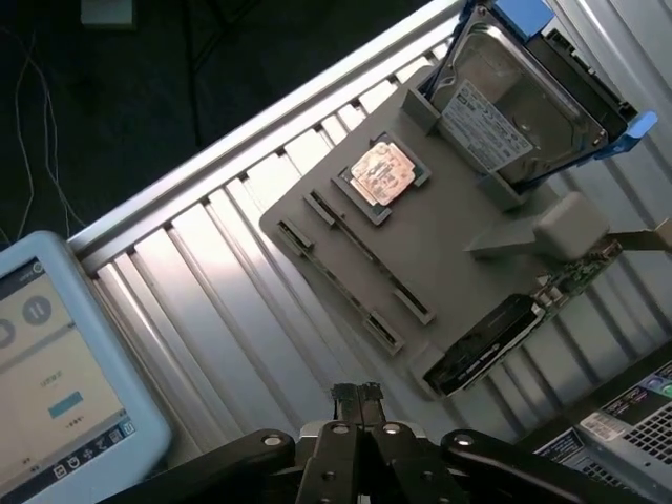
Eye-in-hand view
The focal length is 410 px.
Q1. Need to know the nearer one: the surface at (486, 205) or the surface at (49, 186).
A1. the surface at (486, 205)

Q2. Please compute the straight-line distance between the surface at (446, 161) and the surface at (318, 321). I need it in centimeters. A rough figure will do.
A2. about 18 cm

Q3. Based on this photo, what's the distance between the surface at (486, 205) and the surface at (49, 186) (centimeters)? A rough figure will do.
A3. about 135 cm

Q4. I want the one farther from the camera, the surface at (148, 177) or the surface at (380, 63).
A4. the surface at (148, 177)

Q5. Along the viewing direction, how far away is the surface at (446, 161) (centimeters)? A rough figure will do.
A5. about 36 cm

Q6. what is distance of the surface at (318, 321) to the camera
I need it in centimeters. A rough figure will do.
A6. about 36 cm

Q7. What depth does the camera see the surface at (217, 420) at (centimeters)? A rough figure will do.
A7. about 36 cm

